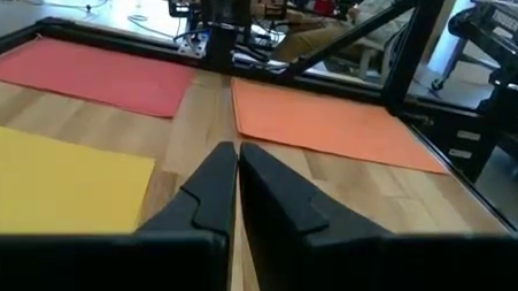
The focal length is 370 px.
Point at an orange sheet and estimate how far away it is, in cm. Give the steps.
Location: (330, 124)
Edges: (234, 106), (418, 142)
Size in pixels = sqrt((418 - 234)^2 + (142 - 106)^2) = 187 px
Real size: about 30.4 cm
Distance from the camera = focal length * real size / size in pixels = 370 * 30.4 / 187 = 60.1 cm
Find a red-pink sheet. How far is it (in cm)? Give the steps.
Location: (140, 84)
Edges: (0, 56), (184, 94)
Size in pixels = sqrt((184 - 0)^2 + (94 - 56)^2) = 188 px
Real size: about 31.1 cm
Distance from the camera = focal length * real size / size in pixels = 370 * 31.1 / 188 = 61.2 cm
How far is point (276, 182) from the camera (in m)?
0.078
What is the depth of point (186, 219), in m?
0.063
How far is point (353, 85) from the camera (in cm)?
77.5
